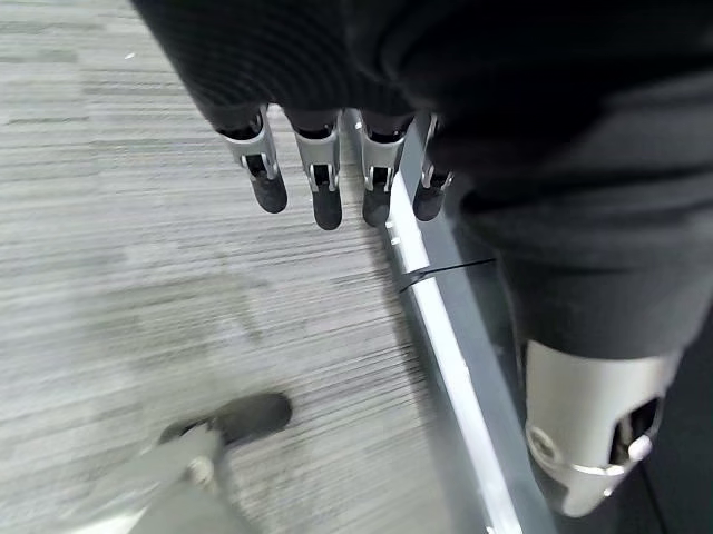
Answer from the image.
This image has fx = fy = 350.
farther item, the point at (450, 223) vs the point at (305, 159)	the point at (450, 223)
the point at (196, 495) or the point at (479, 427) nearer camera	the point at (196, 495)
the point at (323, 496) distance from viewpoint	53.8 cm
